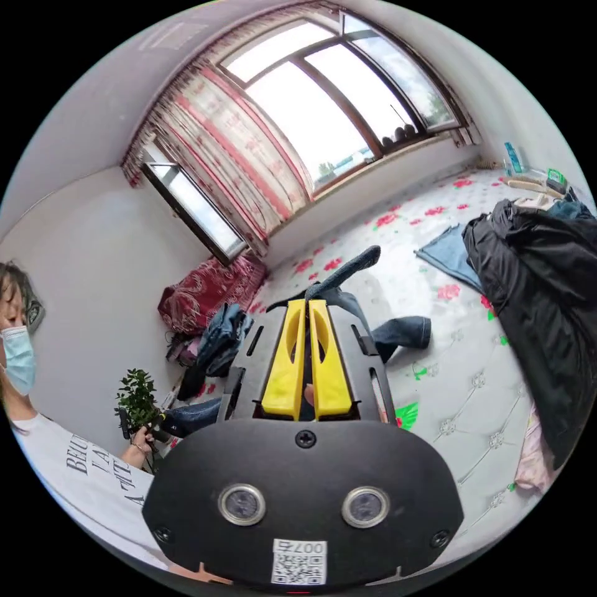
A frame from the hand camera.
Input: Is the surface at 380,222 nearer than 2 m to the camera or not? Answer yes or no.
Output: Yes.
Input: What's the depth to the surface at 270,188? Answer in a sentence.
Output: I'd say 1.41 m.
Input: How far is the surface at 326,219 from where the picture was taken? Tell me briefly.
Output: 1.51 m.
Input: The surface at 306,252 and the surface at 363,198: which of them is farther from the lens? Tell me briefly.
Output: The surface at 306,252, by depth.
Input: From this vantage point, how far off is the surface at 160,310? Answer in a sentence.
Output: That's 1.30 m.
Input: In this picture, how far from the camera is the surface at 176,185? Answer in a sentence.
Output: It's about 1.45 m away.
